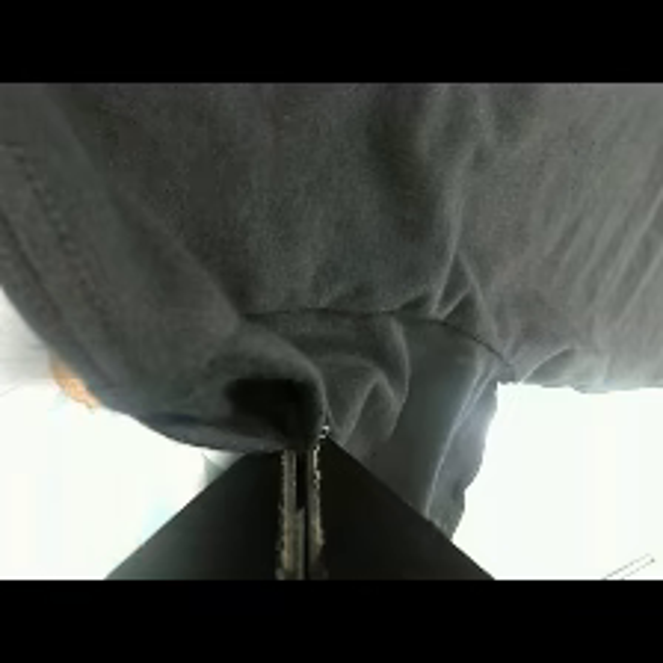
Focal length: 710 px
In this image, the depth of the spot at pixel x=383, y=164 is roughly 18 centimetres.
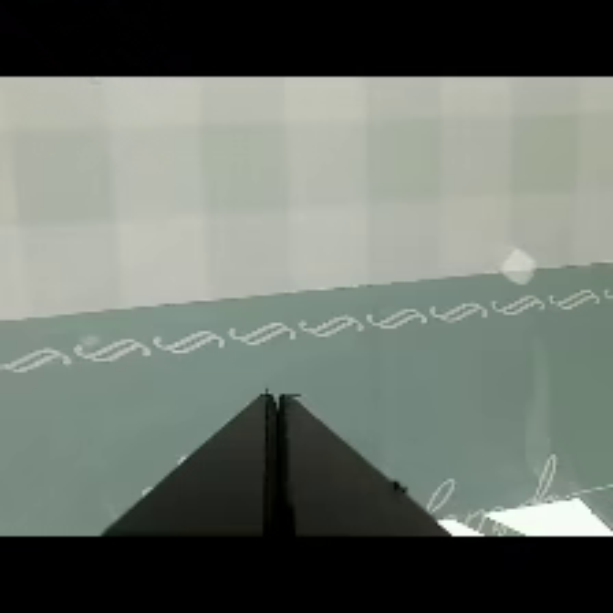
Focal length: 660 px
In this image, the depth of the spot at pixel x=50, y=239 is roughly 28 centimetres.
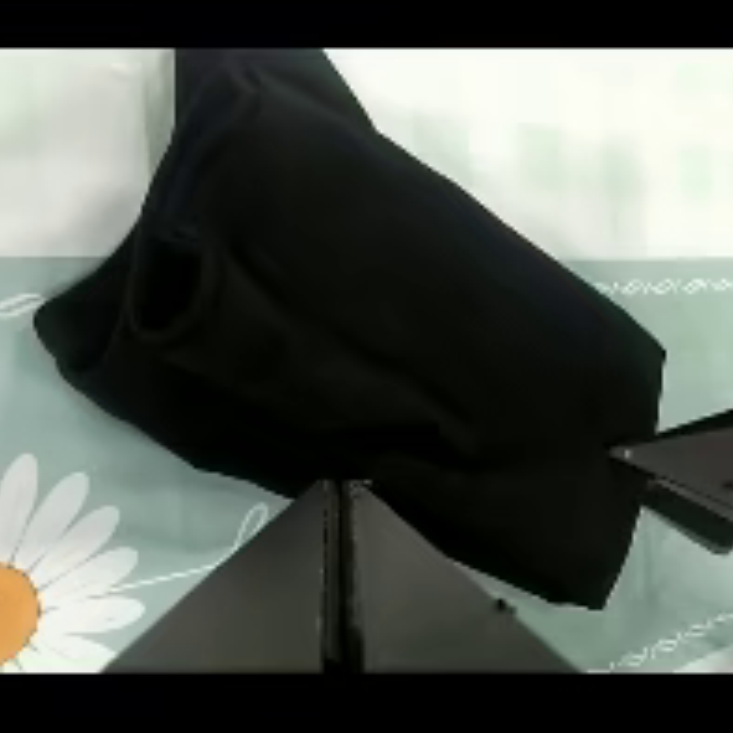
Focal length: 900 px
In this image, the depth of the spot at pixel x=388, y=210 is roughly 42 centimetres.
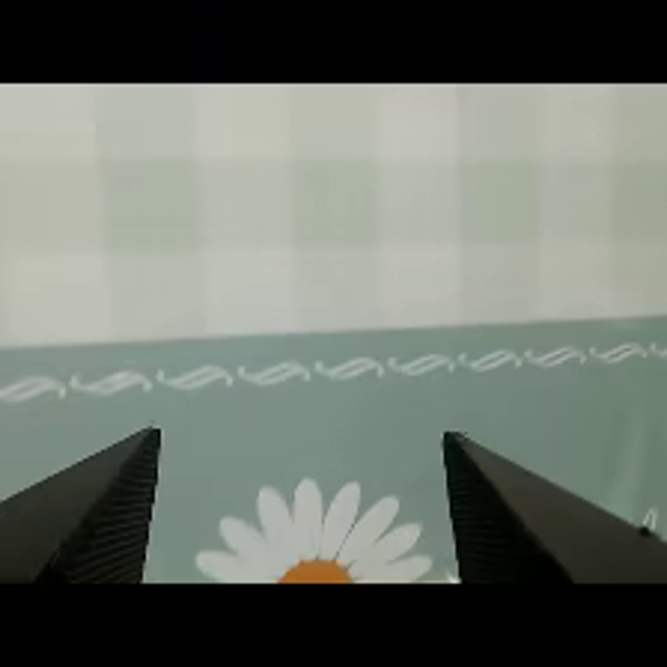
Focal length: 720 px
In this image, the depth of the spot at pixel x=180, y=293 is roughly 30 centimetres.
